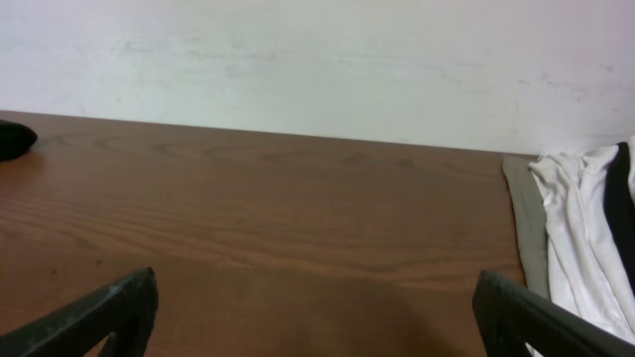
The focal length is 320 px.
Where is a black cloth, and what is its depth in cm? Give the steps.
Pixel: (18, 137)
Endpoints: (18, 123), (18, 156)
Apparent size = 156 - 123 = 33 px
Actual size: about 5.2 cm
Depth = focal length * actual size / apparent size = 320 * 5.2 / 33 = 50.4 cm
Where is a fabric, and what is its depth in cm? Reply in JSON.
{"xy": [530, 216], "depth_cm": 40.9}
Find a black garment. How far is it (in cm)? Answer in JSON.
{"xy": [618, 202], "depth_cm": 41.1}
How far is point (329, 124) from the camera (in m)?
0.609
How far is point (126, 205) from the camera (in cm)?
40.5
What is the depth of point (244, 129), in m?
0.637
